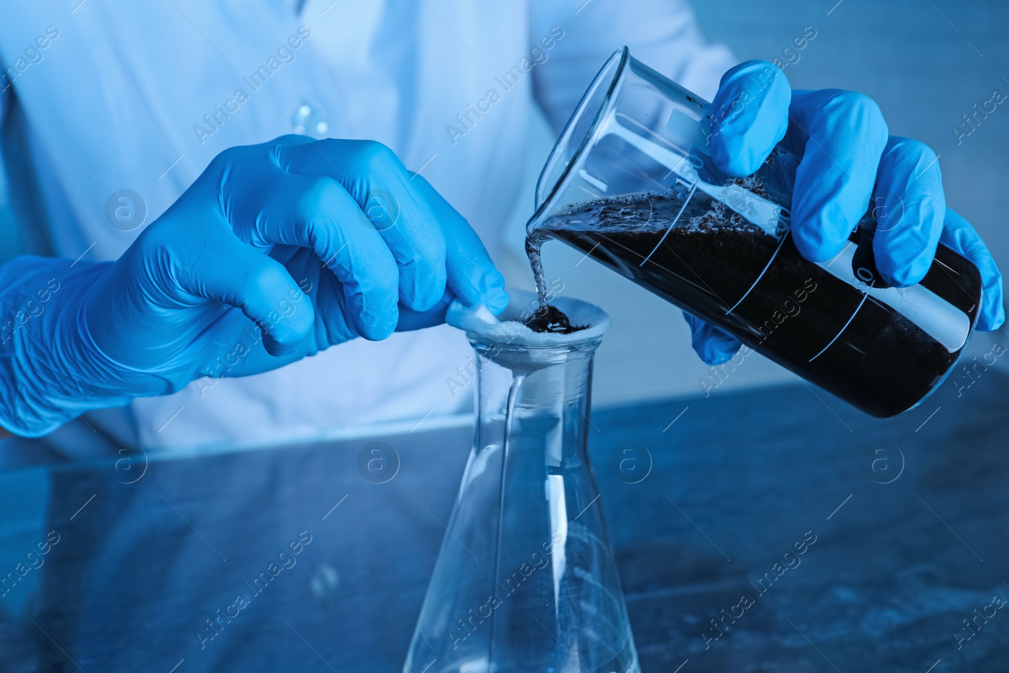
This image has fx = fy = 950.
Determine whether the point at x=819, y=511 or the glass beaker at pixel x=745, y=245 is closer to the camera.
glass beaker at pixel x=745, y=245
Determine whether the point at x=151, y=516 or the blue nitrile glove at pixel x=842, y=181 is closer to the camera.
blue nitrile glove at pixel x=842, y=181
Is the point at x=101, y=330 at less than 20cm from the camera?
No.
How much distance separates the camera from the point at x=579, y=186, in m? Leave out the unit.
0.223
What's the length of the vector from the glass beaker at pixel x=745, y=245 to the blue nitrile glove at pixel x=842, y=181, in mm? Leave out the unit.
36
